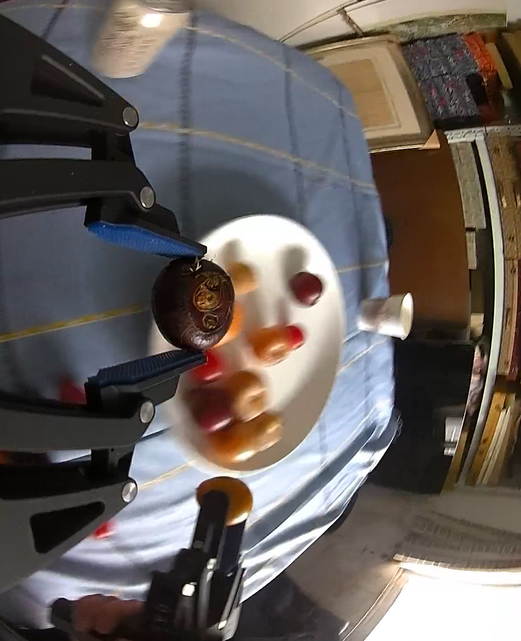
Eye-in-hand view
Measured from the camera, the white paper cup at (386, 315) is 16.3 in away.
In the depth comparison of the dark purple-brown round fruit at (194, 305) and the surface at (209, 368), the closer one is the dark purple-brown round fruit at (194, 305).
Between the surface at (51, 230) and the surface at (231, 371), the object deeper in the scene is the surface at (231, 371).
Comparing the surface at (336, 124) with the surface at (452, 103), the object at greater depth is the surface at (452, 103).
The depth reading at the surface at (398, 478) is 50.1 in.
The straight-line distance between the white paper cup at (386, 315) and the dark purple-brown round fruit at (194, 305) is 14.8 in.
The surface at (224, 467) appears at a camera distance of 8.9 in.
